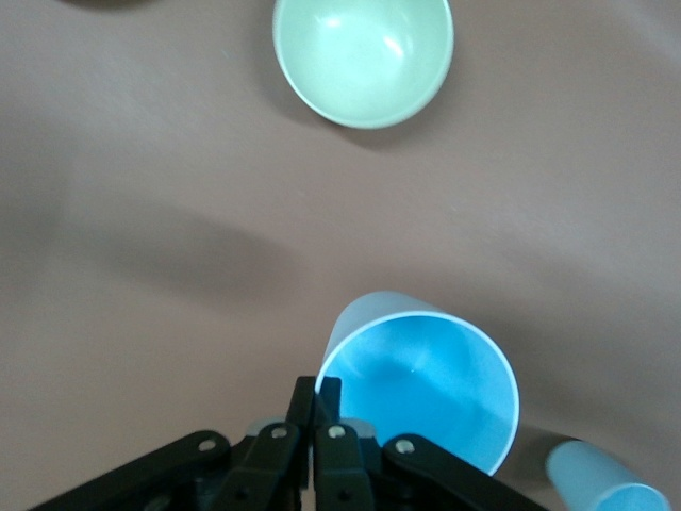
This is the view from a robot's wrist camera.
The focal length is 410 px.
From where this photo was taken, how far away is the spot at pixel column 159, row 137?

about 36.4 cm

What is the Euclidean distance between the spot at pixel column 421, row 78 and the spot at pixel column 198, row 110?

about 19.4 cm

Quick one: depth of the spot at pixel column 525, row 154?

about 38.5 cm

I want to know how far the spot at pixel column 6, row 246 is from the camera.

about 37.1 cm

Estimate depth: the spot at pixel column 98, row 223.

about 37.2 cm

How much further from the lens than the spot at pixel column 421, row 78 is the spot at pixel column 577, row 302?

about 7.9 cm

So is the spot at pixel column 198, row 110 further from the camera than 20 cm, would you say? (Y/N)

Y

